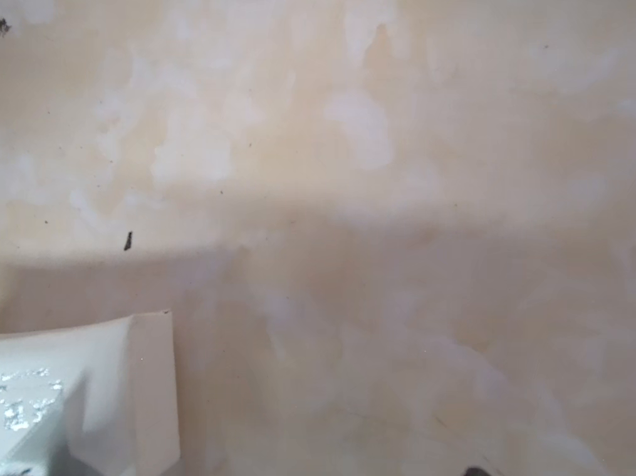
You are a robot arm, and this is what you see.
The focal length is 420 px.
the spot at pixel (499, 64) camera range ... 14 cm
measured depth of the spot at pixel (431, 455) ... 12 cm
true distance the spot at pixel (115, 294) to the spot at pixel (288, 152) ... 7 cm
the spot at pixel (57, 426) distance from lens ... 9 cm
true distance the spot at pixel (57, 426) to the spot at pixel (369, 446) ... 8 cm
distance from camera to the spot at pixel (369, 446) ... 12 cm
